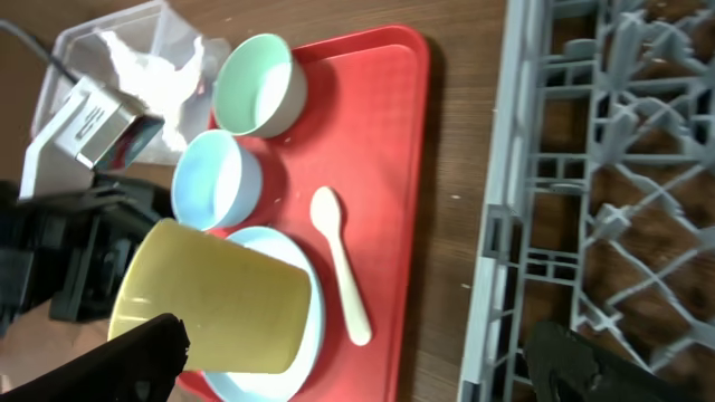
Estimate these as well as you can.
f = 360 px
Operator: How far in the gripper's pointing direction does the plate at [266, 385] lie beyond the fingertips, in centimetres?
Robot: The plate at [266, 385]: 18.5 cm.
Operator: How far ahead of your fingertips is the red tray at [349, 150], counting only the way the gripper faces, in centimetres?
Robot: 28.8 cm or so.
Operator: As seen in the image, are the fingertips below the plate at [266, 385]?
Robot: No.
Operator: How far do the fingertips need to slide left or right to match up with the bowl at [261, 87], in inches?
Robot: That's 4.6 in left.
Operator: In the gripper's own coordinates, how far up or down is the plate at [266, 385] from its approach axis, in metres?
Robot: The up/down offset of the plate at [266, 385] from the tool axis, in gripper coordinates, is 0.255 m down.
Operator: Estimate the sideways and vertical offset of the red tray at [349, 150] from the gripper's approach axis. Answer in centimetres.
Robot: Move the gripper 0.7 cm left and 3.7 cm down.
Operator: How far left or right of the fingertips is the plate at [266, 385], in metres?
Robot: Close to 0.091 m left.
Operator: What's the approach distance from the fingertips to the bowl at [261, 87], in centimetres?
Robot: 39.7 cm in the pointing direction.
